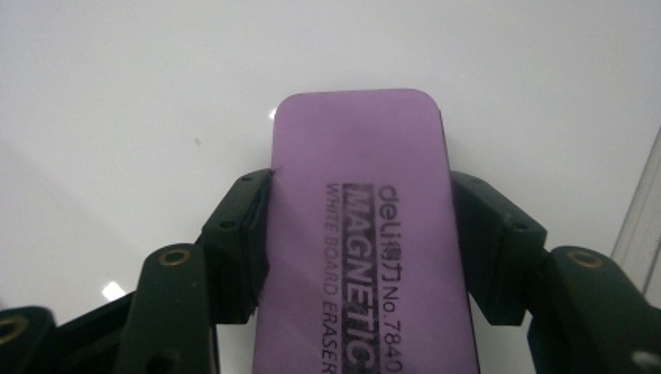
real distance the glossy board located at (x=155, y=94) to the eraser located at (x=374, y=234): 4.8 inches
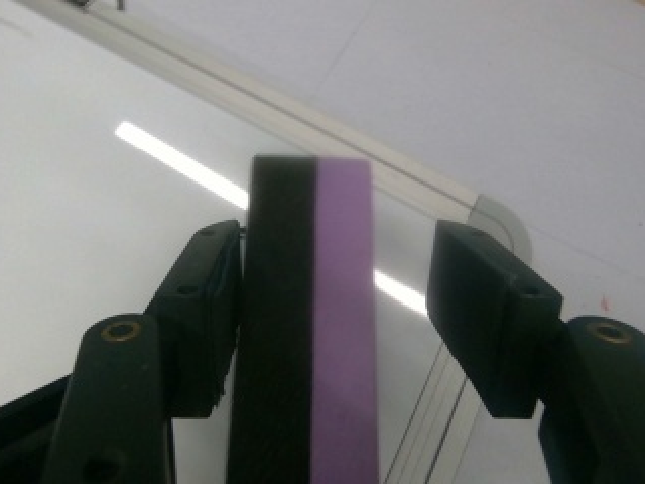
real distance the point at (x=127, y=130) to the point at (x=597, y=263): 7.2 inches
